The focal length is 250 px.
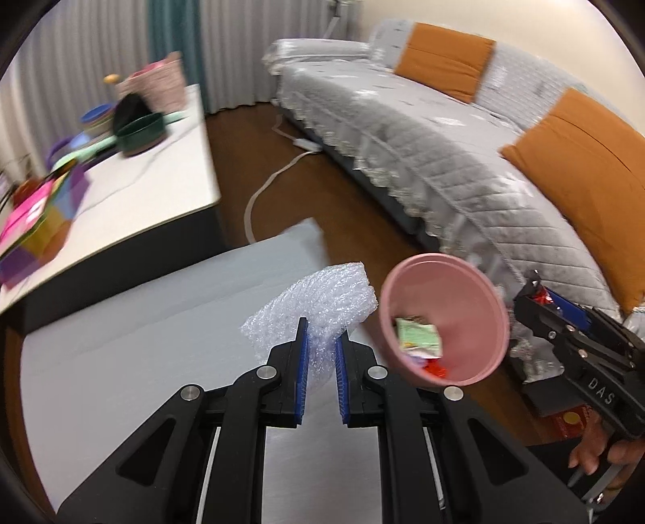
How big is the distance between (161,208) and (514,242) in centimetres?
64.5

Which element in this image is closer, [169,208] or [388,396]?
[388,396]

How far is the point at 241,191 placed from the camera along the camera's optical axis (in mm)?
961

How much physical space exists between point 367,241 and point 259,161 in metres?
0.692

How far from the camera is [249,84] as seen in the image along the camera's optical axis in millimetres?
1578

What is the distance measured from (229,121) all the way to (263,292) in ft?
5.522

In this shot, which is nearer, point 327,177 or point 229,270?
point 229,270

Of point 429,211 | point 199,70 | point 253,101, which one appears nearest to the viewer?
point 429,211

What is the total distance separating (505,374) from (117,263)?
0.943m

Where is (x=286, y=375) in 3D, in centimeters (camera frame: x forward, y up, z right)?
(7.8, -3.9, -1.3)

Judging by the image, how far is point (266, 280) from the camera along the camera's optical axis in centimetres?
34.3

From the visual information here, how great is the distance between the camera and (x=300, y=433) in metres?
0.225

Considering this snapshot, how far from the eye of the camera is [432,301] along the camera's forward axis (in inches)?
20.41

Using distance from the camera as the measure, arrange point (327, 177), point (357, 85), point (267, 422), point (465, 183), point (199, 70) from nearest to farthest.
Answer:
point (267, 422)
point (465, 183)
point (357, 85)
point (327, 177)
point (199, 70)

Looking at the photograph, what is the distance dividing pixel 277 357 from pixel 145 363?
0.290 meters

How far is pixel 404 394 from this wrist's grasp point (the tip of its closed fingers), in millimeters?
70

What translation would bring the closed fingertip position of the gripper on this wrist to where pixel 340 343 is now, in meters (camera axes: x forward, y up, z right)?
(-0.032, 0.002, 0.007)

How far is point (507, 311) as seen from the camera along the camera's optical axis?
0.470 m

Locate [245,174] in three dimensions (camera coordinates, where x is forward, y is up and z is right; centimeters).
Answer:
(104.1, 40.1, -35.4)

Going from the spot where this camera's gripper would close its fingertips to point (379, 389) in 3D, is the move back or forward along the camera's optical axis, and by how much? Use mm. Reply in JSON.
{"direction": "back", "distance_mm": 61}

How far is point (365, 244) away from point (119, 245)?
699 mm

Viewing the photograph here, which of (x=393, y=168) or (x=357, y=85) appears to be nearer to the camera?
(x=393, y=168)

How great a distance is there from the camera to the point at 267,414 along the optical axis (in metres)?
0.063

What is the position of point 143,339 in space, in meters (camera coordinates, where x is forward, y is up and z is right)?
(0.269, -0.107, -0.252)

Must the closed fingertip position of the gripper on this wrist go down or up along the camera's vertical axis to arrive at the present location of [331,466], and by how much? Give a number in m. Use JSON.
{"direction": "down", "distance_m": 0.186}

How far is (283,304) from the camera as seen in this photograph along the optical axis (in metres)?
0.134

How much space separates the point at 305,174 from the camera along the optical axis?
1.051m
